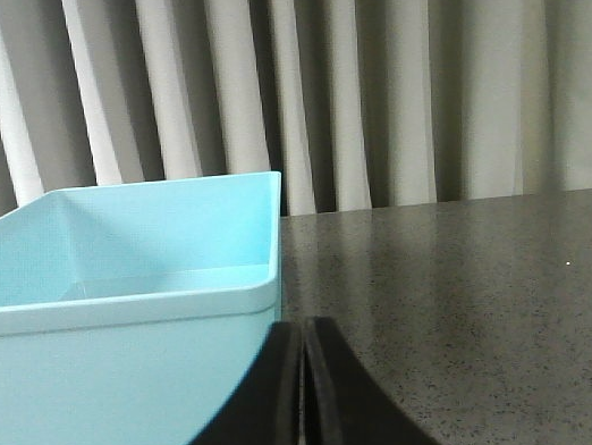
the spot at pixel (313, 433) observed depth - 93 mm
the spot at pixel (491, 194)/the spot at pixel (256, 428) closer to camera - the spot at pixel (256, 428)
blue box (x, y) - (108, 344)
